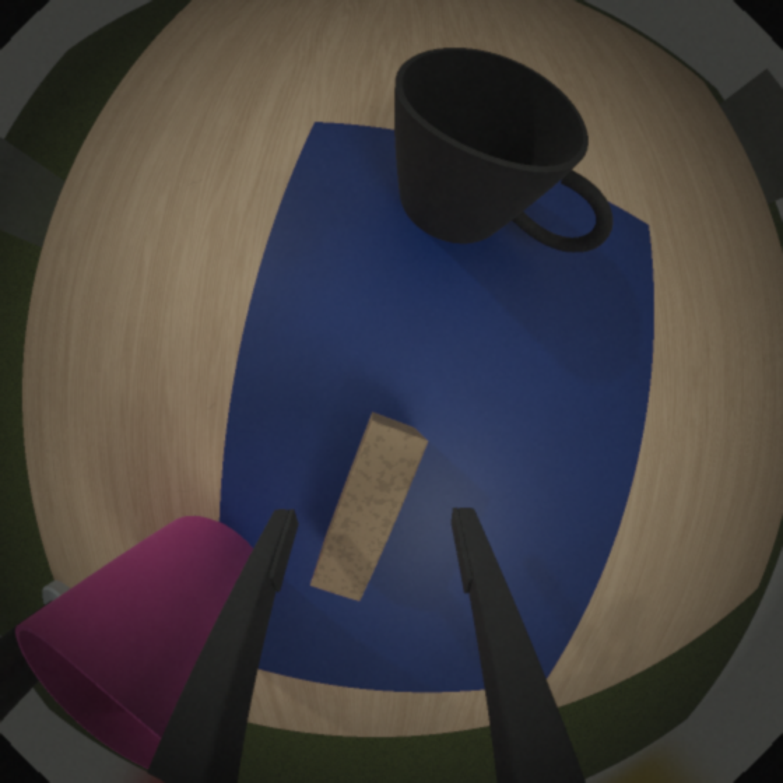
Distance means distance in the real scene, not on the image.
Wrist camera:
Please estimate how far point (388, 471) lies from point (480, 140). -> 8.6 inches
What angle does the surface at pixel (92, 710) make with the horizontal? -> 90°
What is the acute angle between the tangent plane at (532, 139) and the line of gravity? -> 5°
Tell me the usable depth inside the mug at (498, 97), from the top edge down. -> 3.5 inches
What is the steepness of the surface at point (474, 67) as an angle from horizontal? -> 87°
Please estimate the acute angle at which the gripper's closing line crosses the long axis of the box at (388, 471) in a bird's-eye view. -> 67°
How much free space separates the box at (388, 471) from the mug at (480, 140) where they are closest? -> 4.5 inches
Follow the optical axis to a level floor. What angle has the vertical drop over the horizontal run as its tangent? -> 87°
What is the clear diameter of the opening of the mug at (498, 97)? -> 3.5 inches
